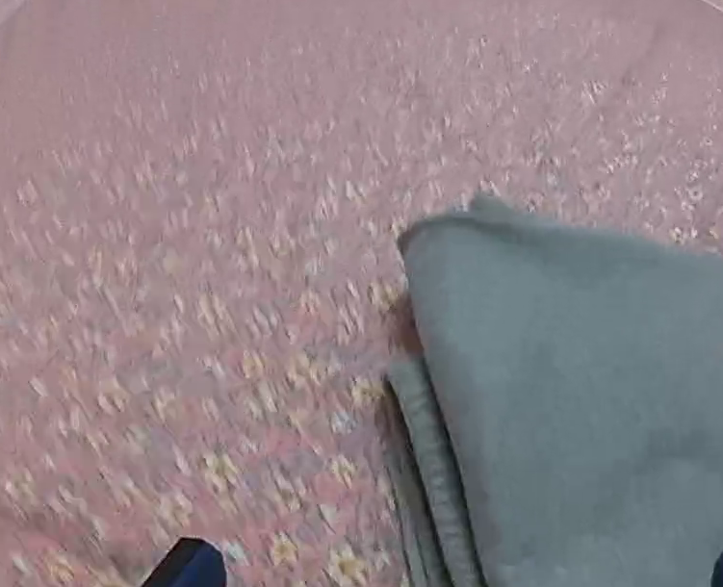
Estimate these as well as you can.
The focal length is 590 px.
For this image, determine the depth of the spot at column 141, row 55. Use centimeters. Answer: The spot at column 141, row 55 sits about 42.2 cm away.
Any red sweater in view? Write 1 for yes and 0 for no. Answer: 0
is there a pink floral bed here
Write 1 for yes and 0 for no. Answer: 1
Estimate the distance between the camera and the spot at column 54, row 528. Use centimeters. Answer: 15.6 cm, roughly.
